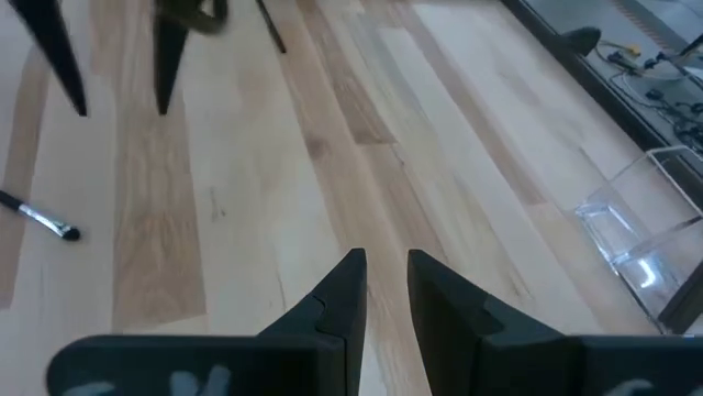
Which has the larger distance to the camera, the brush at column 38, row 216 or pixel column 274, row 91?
Pixel column 274, row 91
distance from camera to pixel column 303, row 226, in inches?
9.7 inches
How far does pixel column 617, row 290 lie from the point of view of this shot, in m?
0.284 meters
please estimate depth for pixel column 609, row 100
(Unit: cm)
44.6 centimeters
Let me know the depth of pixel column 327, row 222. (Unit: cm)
25.2 centimeters
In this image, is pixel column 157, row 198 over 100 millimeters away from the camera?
Yes
